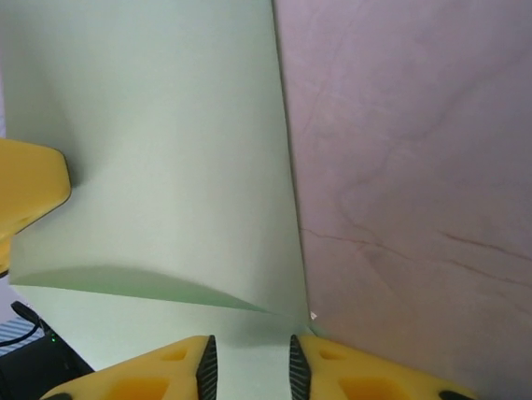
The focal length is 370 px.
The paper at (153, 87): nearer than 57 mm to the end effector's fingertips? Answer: No
